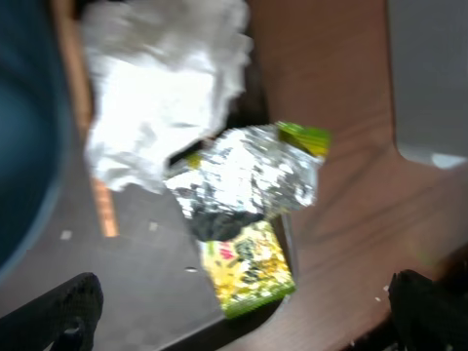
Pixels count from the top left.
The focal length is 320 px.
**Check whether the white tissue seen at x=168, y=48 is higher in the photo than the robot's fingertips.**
yes

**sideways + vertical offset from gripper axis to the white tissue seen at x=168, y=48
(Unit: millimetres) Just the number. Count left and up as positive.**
[36, 61]

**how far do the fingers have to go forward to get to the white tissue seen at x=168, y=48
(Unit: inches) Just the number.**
3.4

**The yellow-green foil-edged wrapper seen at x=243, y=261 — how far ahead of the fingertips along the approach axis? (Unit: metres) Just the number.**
0.102

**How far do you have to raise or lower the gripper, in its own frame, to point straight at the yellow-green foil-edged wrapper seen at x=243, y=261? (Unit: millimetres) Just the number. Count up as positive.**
-79

